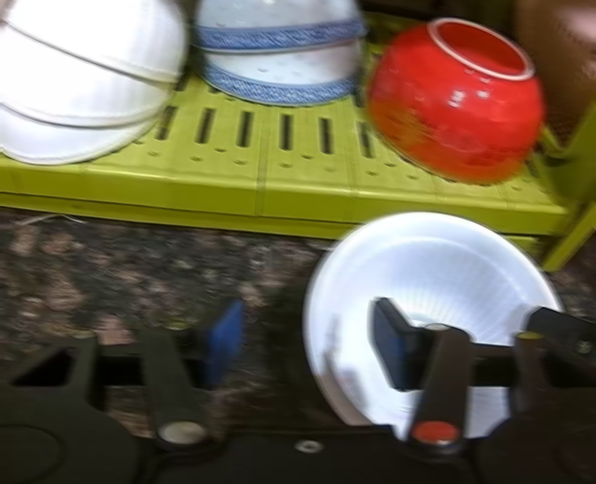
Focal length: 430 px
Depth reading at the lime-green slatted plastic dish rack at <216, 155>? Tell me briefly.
Approximately 23.2 centimeters.
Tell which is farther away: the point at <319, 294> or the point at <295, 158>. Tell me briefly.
Probably the point at <295, 158>.
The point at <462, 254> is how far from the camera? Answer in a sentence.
It's about 21.8 centimeters away.
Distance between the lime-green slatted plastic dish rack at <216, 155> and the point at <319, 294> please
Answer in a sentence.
It's about 10.1 centimeters.
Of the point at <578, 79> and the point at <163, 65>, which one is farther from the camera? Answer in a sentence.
The point at <578, 79> is further away.
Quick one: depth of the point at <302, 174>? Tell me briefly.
Roughly 22.9 centimeters from the viewpoint.
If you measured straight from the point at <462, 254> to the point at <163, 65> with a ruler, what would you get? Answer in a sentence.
I get 19.3 centimeters.
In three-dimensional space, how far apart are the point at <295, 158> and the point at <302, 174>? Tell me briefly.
1.3 centimeters or so.
